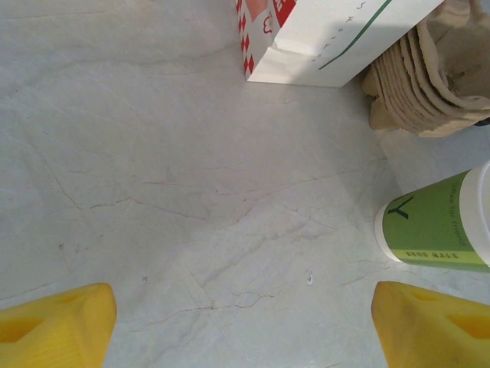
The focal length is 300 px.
Q1. How far ahead along the tool axis is the cardboard napkin box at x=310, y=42 from the TCP?
A1. That'd be 7.7 in.

Q2. Is the target, the cardboard napkin box, left or right of where the fingers are?
A2. Easy: right.

